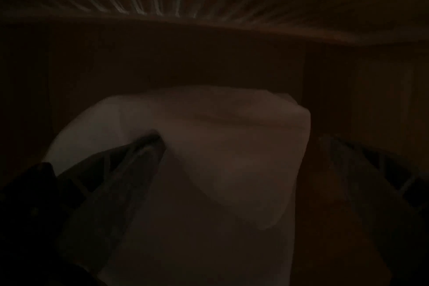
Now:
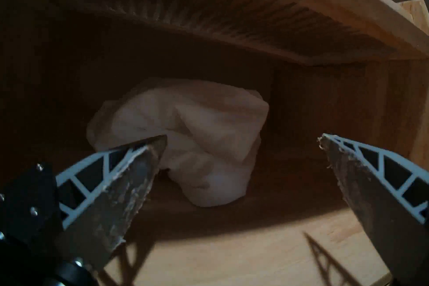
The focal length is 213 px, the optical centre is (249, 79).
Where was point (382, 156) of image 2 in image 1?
on the gripper
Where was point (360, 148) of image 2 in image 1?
on the gripper
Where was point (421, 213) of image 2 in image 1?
on the gripper
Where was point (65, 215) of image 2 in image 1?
on the gripper
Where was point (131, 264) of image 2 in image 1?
on the gripper
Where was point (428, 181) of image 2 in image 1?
on the gripper
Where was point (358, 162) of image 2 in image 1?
on the gripper
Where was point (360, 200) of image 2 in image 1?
on the gripper
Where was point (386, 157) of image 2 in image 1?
on the gripper
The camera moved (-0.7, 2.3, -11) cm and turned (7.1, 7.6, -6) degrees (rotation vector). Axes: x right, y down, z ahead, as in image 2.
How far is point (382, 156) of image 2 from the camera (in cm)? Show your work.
Match in image 1: it moves with the camera, so can't triangulate
Estimated depth ≈ 7.6 cm
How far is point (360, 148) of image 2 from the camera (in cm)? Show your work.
Match in image 1: it moves with the camera, so can't triangulate
Estimated depth ≈ 8.5 cm
